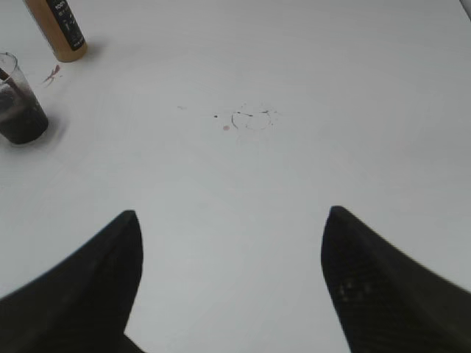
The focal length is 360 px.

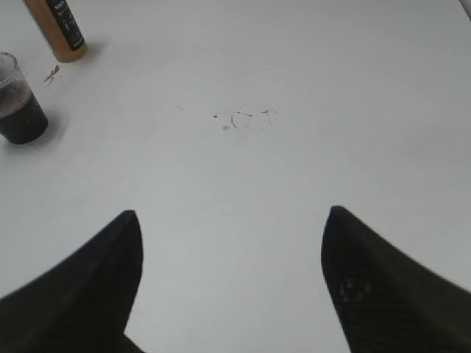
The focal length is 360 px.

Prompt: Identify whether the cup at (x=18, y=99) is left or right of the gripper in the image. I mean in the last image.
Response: Left

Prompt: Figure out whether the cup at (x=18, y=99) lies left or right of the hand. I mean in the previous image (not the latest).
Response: Left

